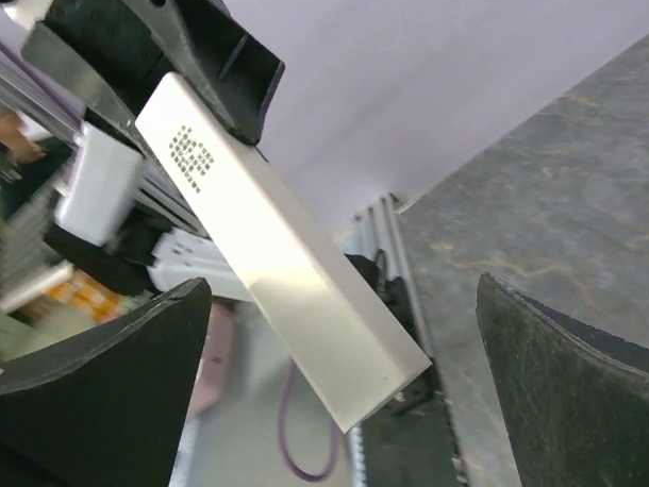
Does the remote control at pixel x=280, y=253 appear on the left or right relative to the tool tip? Left
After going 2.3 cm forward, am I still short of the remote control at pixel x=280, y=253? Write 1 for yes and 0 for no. 0
